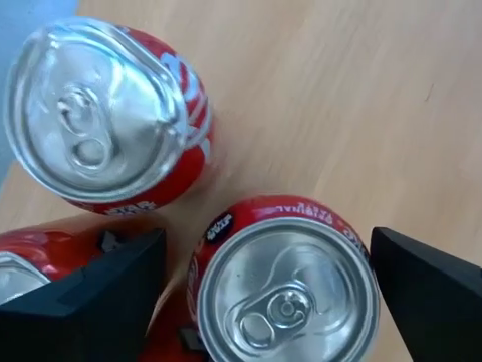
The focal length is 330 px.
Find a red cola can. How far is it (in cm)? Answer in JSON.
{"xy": [107, 111], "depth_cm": 8.9}
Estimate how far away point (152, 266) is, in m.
0.09
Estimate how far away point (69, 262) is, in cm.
10.9
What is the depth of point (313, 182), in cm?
22.1
